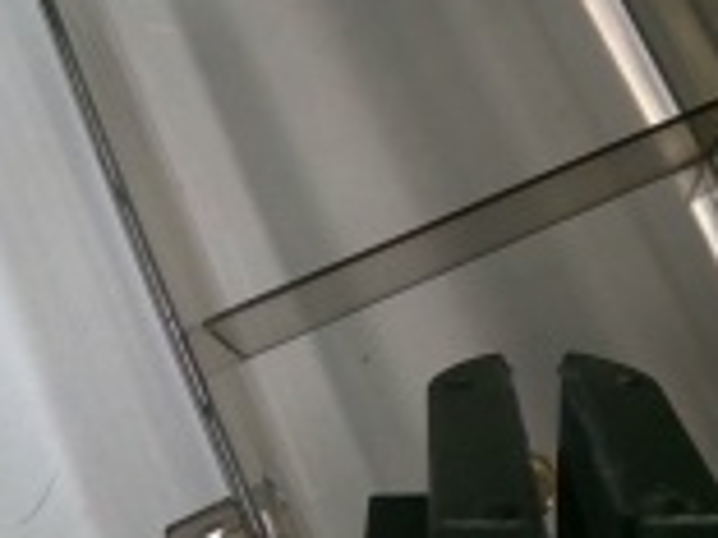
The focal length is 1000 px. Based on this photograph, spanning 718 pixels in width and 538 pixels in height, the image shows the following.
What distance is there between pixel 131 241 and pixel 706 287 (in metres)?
0.09

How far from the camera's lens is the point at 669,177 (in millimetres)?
162

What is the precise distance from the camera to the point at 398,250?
0.16 m

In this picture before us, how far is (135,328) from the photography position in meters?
0.16

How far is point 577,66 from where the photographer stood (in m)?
0.17

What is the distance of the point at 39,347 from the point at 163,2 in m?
0.06

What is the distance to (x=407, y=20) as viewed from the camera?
6.82 inches

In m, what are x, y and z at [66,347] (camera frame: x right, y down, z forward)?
(-0.045, 0.012, 0.158)

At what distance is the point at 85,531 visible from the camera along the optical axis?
14.9 centimetres

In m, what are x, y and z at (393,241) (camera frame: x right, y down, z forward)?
(0.006, -0.004, 0.161)

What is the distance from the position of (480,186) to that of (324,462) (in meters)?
0.05

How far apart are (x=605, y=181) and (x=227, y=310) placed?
0.210 feet

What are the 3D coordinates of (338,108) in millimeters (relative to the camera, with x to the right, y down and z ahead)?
(-3, -26, 169)

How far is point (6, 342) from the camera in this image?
0.521 ft

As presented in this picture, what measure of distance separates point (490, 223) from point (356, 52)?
0.04m

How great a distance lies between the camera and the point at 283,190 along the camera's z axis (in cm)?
16.5

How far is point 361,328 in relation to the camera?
6.18 inches
